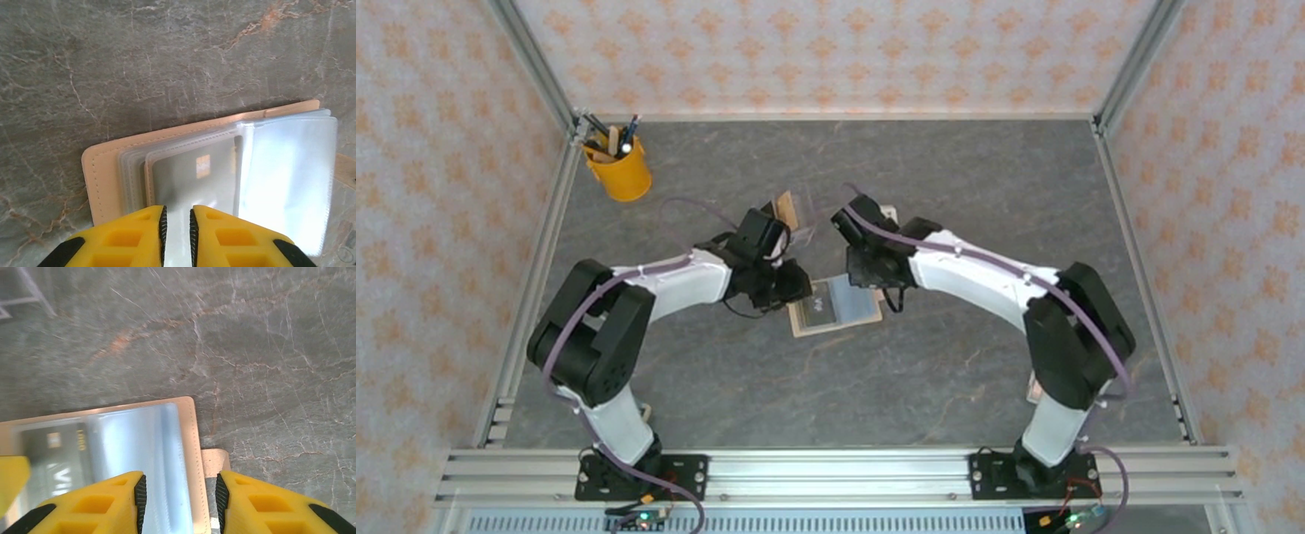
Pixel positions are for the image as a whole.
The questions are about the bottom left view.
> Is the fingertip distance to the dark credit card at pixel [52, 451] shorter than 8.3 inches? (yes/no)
Yes.
